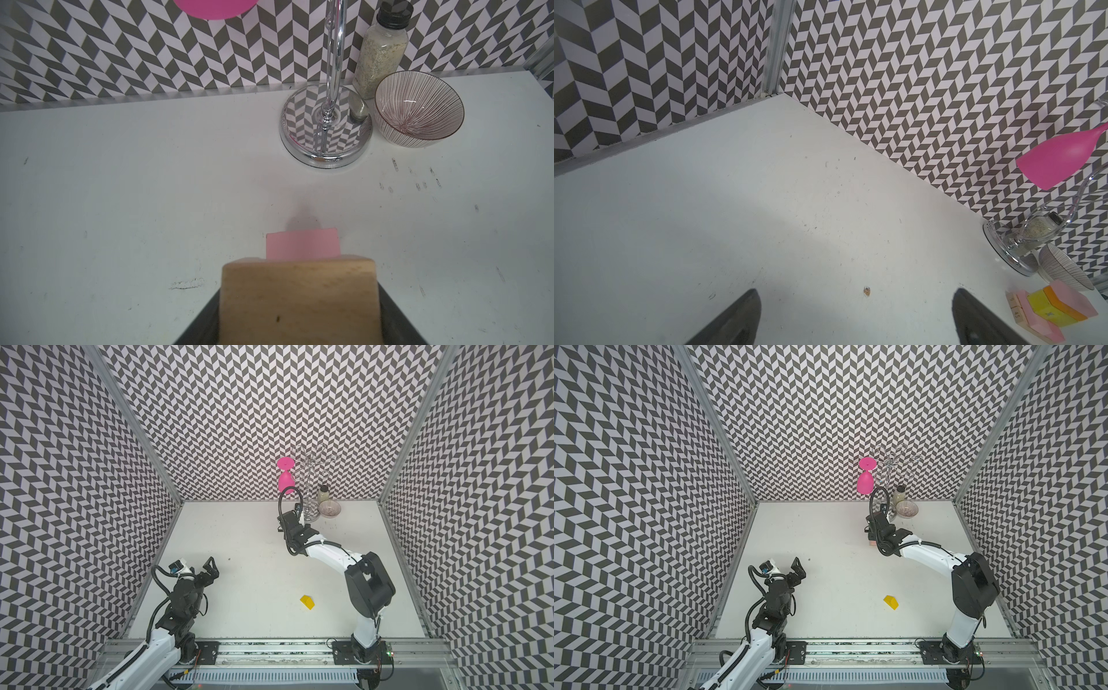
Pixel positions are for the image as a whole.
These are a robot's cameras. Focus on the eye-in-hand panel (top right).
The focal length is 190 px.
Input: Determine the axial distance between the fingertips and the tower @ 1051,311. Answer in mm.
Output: 139 mm
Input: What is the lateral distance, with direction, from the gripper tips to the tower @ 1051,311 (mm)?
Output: 336 mm right
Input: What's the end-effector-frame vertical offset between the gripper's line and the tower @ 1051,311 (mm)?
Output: 228 mm down
